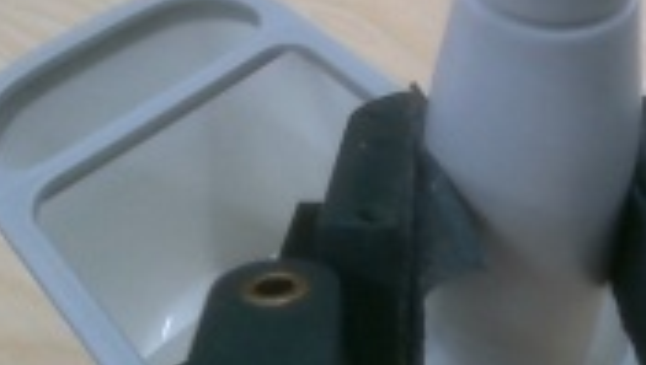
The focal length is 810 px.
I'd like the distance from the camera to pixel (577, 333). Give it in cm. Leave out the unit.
9.4

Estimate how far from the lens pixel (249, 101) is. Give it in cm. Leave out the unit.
19.9

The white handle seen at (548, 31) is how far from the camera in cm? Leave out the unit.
7.4

